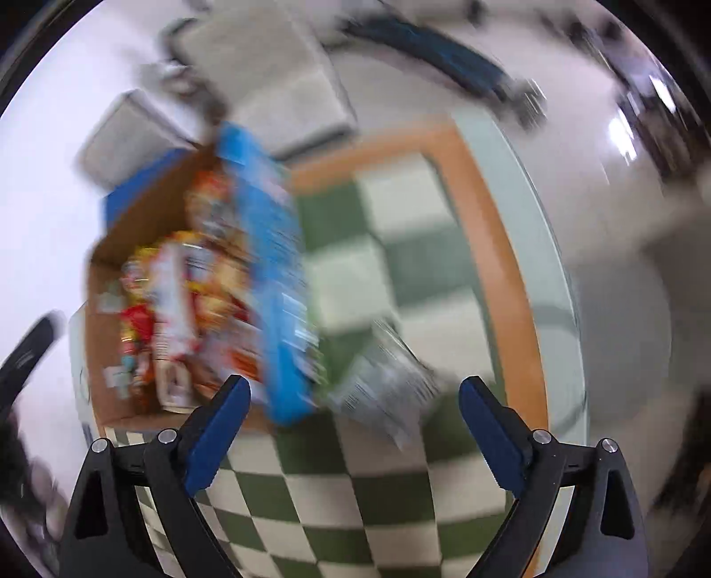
the table seen at (x=400, y=276) camera distance - 26 cm
sensor-to-silvery packet distance - 24 cm
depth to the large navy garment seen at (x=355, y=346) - no large navy garment visible
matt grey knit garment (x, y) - matt grey knit garment not visible
